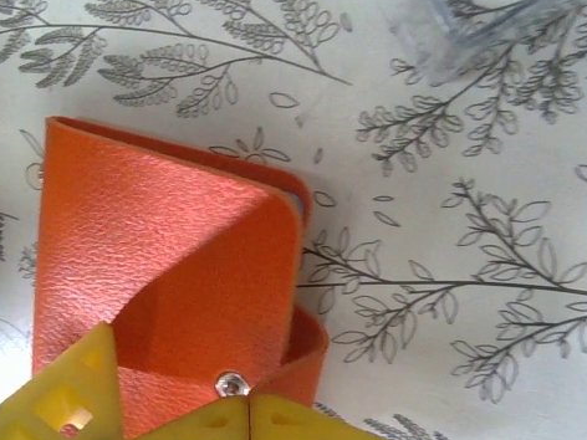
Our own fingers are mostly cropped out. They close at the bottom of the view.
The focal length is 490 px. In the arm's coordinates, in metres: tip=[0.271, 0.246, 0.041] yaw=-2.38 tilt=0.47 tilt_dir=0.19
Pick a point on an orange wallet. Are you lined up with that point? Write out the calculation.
Orange wallet: pixel (171, 241)
Spot straight below the gripper: (272, 386)
Gap right in the picture: about -0.023 m
Gap up in the picture: about 0.031 m
Picture right, in the arm's axes = (cos(yaw), sin(yaw)) = (cos(-2.38), sin(-2.38)) = (-0.724, -0.690)
Picture up, in the arm's axes = (-sin(yaw), cos(yaw)) = (0.690, -0.724)
Move = gap right * picture right + gap up * picture up = -0.023 * (-0.724, -0.690) + 0.031 * (0.690, -0.724) = (0.038, -0.007) m
Goal = tip + move = (0.271, 0.246) + (0.038, -0.007) = (0.309, 0.239) m
Length of the move = sqrt(0.038^2 + (-0.007)^2) = 0.039 m
Lined up (within 0.02 m)? 0.039 >= 0.02, so no
